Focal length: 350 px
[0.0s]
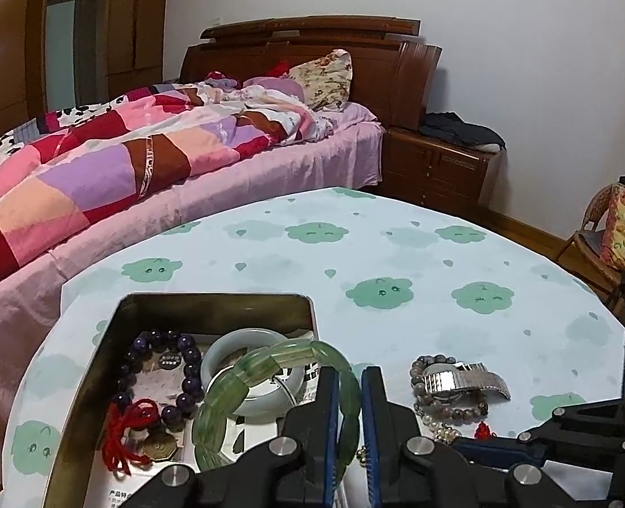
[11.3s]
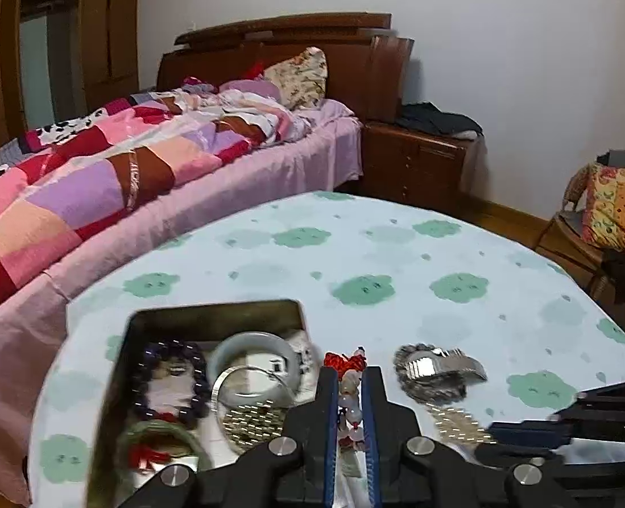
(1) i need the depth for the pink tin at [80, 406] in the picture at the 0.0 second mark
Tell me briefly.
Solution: Around 15.5 cm.
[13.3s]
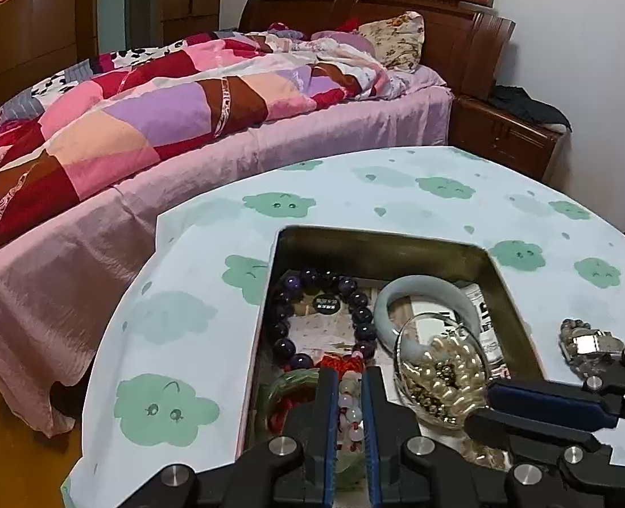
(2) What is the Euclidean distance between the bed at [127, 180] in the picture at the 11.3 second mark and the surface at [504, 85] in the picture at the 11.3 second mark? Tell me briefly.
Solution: They're about 174.7 cm apart.
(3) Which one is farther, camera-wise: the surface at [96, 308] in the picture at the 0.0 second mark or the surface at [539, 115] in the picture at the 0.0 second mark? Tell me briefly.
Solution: I think the surface at [539, 115] in the picture at the 0.0 second mark.
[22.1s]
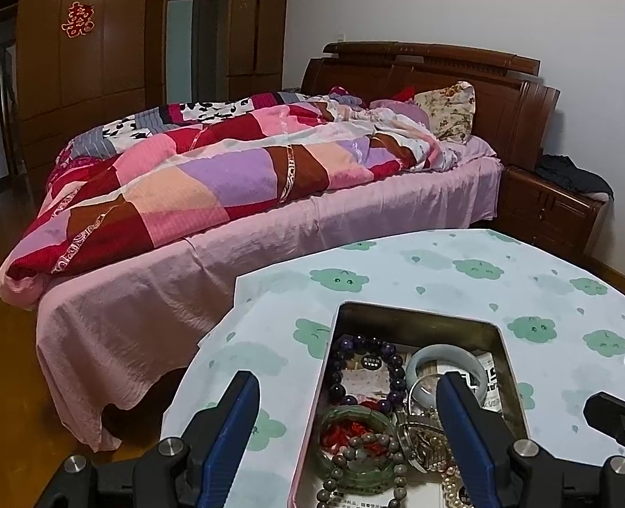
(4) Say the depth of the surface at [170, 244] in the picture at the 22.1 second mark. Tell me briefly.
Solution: It's about 76.7 cm away.
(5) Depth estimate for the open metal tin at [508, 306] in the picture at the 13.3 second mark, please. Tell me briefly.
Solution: Approximately 19.0 cm.
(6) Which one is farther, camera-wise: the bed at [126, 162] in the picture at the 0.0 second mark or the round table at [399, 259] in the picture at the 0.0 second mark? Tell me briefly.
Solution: The bed.
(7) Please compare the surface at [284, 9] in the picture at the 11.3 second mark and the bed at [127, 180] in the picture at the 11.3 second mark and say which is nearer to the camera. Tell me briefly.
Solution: The bed at [127, 180] in the picture at the 11.3 second mark is nearer the lens.
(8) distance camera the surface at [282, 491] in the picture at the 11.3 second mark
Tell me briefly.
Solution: Estimated at 6.4 cm.
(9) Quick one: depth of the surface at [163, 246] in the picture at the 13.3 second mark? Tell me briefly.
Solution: Its depth is about 30.1 cm.
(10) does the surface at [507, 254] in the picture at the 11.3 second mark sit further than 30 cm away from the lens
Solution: yep
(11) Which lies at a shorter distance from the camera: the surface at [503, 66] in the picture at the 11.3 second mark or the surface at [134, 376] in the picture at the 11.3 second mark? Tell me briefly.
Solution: The surface at [134, 376] in the picture at the 11.3 second mark is in front.
